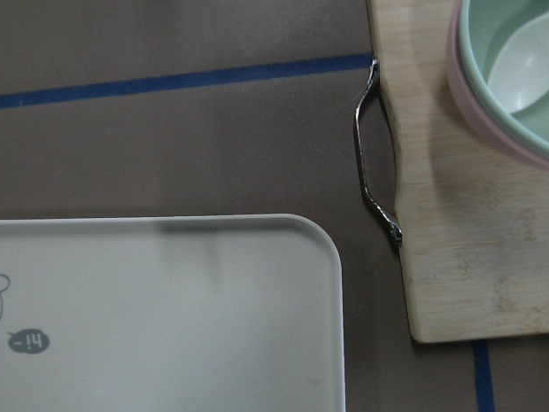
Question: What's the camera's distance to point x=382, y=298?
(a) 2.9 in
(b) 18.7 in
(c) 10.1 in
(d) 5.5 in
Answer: (c) 10.1 in

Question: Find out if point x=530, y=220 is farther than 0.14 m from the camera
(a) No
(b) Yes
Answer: (b) Yes

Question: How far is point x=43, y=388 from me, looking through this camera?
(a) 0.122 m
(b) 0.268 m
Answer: (b) 0.268 m

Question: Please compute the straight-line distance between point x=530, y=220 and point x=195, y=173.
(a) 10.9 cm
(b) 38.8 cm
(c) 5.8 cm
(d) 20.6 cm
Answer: (d) 20.6 cm

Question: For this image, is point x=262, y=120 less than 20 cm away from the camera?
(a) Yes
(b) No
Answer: (b) No

